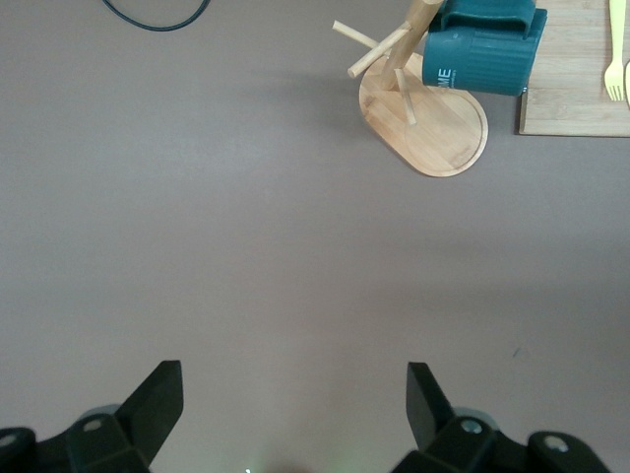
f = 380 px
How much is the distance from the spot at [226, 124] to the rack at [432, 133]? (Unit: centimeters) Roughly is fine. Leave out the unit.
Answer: 32
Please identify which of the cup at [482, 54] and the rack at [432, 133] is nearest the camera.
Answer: cup
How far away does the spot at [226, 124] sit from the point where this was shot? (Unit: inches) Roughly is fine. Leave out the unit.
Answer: 24
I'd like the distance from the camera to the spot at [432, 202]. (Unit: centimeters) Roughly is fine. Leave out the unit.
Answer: 61
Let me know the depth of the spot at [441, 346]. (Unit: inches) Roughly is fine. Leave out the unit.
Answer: 25
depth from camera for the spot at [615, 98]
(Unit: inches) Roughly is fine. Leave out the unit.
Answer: 22
